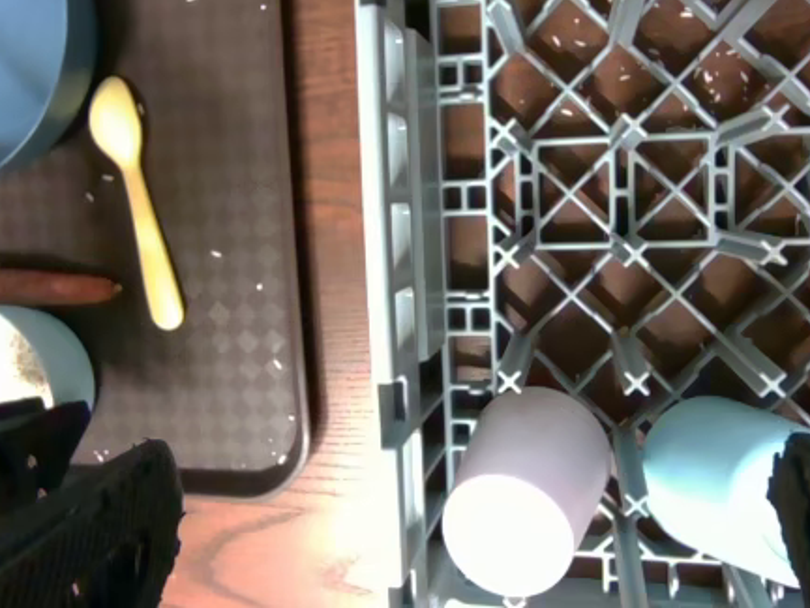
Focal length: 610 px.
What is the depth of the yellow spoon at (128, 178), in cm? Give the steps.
Physical span: about 15.8 cm
Edge pixels: (104, 81), (166, 328)
Apparent span = sqrt((166 - 104)^2 + (328 - 81)^2) = 255 px
Distance = focal length * physical span / apparent span = 610 * 15.8 / 255 = 37.8 cm
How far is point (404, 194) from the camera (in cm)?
28.4
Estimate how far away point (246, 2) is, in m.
0.356
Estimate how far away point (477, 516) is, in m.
0.257
